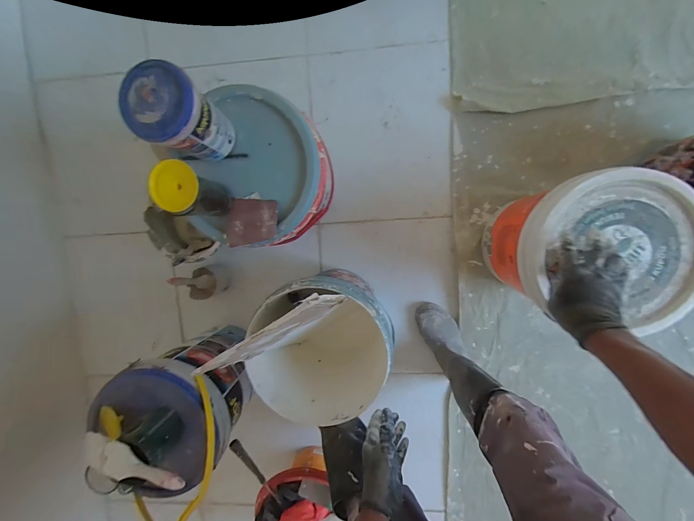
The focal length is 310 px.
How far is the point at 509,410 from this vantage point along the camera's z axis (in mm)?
570

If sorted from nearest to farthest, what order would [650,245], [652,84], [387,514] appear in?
1. [387,514]
2. [650,245]
3. [652,84]

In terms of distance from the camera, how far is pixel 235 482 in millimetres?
1248

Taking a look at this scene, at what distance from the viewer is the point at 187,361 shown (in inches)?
30.02

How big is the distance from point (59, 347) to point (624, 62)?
149.4cm

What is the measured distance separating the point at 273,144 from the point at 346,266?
19.33 inches

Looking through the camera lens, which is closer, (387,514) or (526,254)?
(387,514)

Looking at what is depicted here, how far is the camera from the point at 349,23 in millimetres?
932

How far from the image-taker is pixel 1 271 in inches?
18.15

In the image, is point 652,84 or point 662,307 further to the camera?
point 652,84

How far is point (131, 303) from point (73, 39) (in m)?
0.83

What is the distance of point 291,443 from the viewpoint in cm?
111.0

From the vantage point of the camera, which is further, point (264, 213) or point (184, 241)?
point (184, 241)

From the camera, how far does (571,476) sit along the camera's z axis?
1.462ft

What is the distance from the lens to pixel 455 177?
3.050ft

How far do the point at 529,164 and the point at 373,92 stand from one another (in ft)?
1.68

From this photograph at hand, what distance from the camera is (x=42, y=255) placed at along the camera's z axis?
0.61m

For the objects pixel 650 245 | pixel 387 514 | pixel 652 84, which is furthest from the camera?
pixel 652 84

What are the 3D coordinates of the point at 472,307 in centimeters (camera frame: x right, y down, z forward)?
(39.2, 14.6, 97.3)

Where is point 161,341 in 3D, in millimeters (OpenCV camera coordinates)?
(-600, 259, 1006)

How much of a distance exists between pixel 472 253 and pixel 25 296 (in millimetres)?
998

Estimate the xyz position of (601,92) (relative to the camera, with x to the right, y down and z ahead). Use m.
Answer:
(0.697, -0.460, 0.853)

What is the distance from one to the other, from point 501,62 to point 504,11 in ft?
0.44
